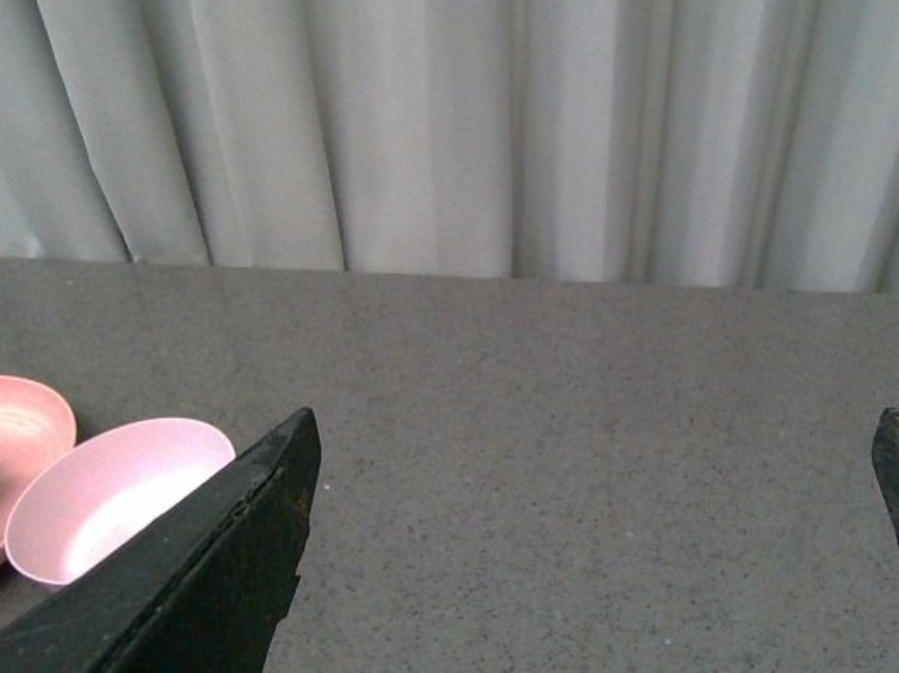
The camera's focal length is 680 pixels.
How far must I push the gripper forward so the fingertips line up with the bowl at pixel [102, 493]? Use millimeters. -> approximately 222 mm
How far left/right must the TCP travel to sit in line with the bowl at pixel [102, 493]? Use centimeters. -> left 27.9 cm
